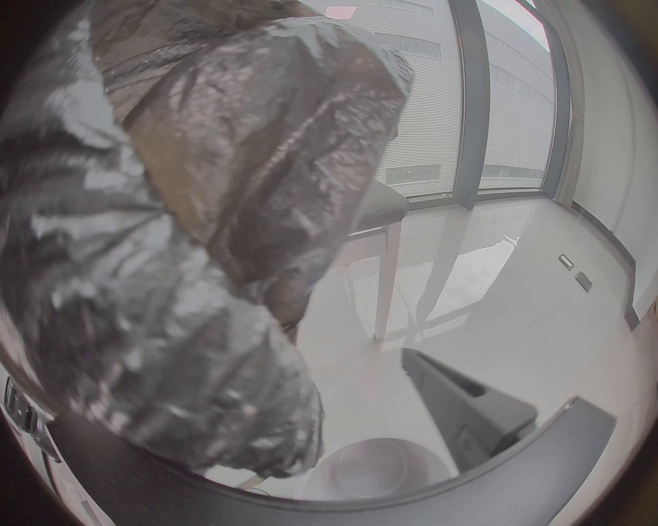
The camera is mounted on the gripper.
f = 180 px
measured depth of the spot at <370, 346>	0.510 m
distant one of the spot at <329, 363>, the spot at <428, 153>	the spot at <428, 153>
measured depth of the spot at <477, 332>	0.459 m
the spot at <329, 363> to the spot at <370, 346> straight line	0.137 m
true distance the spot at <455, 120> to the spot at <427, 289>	1.062 m
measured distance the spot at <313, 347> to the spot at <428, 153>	1.205 m
